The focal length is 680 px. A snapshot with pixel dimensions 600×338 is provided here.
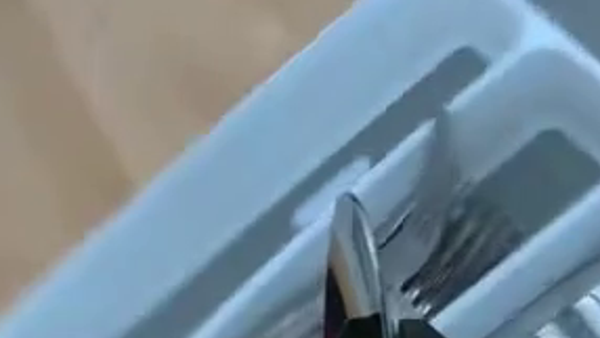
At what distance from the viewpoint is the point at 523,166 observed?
0.27 meters

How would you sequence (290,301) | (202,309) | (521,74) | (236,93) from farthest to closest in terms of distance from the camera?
(236,93)
(202,309)
(290,301)
(521,74)

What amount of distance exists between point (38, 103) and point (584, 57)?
1.002 feet

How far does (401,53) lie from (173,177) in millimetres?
110

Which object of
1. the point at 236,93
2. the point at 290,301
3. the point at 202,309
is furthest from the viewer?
the point at 236,93

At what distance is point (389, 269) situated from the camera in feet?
0.85

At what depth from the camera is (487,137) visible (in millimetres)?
258

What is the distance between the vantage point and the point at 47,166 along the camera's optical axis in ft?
1.26

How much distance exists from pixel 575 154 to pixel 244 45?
7.00 inches

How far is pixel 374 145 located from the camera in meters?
0.30

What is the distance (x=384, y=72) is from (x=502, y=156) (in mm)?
63

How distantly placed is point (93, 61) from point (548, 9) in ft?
0.82

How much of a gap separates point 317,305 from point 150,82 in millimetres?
175

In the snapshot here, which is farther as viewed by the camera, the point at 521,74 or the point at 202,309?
the point at 202,309

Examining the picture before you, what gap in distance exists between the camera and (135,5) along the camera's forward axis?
40.7 centimetres

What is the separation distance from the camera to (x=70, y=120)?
391 millimetres

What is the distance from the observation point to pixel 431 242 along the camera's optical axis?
0.25 m

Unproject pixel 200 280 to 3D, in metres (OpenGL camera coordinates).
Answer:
(-0.046, -0.052, -0.312)

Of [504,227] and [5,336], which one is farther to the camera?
[5,336]

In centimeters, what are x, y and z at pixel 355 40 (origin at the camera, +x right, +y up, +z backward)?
(2.3, 5.1, -27.8)

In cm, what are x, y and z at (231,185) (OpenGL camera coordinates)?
(-2.9, -0.8, -29.8)

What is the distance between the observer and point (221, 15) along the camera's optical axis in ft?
1.23

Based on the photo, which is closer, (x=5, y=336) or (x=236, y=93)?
(x=5, y=336)
